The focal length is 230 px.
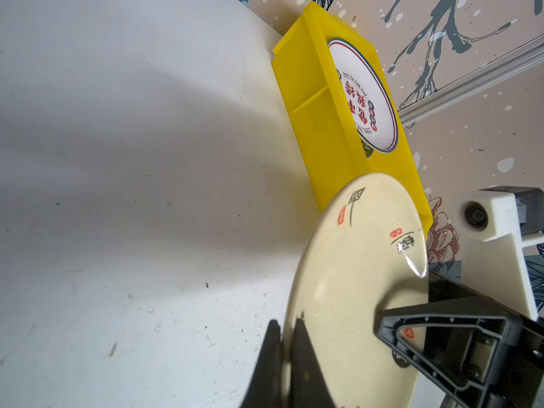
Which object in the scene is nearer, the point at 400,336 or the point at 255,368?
the point at 255,368

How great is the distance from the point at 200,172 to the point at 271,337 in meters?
0.192

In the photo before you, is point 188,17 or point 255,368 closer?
point 255,368

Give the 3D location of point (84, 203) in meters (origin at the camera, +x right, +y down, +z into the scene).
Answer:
(-0.137, 0.000, 0.175)

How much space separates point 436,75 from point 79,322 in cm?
79.9

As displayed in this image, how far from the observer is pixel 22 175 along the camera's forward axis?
157 millimetres

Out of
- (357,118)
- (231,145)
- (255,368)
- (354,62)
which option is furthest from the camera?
(354,62)

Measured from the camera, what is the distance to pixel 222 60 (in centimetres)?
30.1

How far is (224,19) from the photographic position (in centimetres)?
32.3

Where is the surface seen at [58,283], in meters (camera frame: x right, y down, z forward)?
(-0.138, 0.048, 0.157)

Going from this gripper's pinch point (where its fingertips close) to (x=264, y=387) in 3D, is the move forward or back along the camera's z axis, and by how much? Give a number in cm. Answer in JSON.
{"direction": "back", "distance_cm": 3.2}

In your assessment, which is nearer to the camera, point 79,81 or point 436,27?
point 79,81

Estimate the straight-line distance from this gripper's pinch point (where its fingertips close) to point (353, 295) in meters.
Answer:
0.060

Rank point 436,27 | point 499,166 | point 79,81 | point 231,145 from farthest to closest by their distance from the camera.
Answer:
point 499,166, point 436,27, point 231,145, point 79,81

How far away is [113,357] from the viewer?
166 millimetres

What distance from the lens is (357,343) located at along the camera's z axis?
0.138 m

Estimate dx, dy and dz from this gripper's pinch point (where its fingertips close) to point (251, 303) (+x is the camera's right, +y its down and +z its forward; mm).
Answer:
(-25, 49, 151)

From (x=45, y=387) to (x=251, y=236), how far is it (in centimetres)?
17.7

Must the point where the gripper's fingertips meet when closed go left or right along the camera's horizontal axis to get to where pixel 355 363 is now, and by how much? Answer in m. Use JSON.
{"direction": "right", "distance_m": 0.046}

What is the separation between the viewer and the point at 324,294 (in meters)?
0.117

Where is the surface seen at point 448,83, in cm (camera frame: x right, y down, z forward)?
(48.9, -31.3, 60.0)

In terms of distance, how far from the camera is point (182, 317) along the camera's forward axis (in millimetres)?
200

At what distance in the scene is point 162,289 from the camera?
0.195 m

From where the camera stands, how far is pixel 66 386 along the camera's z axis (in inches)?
5.89

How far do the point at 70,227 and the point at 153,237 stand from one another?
0.053 meters

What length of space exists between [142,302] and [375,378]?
0.573 ft
